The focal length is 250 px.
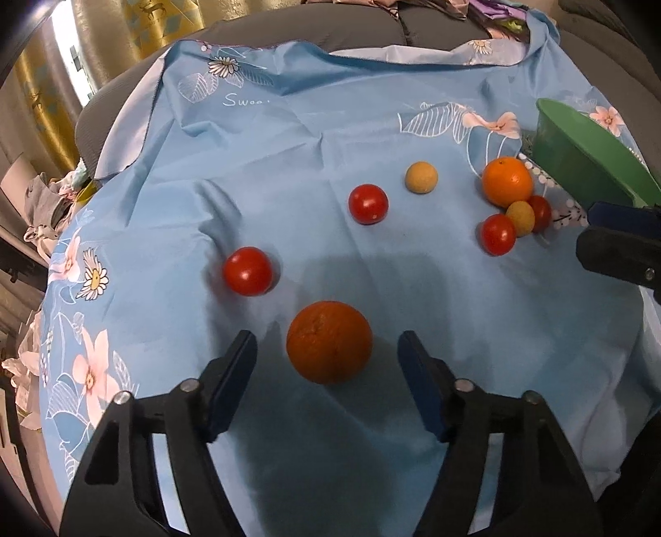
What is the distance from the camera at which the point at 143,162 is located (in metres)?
0.272

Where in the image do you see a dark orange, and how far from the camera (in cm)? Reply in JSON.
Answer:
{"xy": [329, 348], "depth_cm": 10.5}

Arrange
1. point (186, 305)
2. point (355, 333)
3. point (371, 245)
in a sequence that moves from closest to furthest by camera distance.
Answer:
point (355, 333) < point (186, 305) < point (371, 245)

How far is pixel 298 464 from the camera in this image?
3.93 inches

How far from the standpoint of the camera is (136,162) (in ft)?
0.888

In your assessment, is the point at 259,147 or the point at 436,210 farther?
the point at 259,147

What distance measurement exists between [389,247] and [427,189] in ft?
0.208

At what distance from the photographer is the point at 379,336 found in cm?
13.7

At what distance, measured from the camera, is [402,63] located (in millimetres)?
378

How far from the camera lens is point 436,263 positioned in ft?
0.517

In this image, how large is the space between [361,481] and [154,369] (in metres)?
0.146

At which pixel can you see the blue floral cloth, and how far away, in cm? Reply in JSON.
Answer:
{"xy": [288, 136], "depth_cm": 21.1}

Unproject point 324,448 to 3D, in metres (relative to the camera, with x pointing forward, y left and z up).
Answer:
(0.105, 0.003, -0.090)

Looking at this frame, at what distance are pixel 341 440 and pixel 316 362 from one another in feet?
0.155

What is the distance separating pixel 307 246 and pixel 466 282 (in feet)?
0.364

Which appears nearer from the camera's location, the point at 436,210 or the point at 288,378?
the point at 288,378

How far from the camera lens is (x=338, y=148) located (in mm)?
210

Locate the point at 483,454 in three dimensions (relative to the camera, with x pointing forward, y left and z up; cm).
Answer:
(4.3, -3.9, -4.7)

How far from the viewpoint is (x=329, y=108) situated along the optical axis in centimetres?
29.5
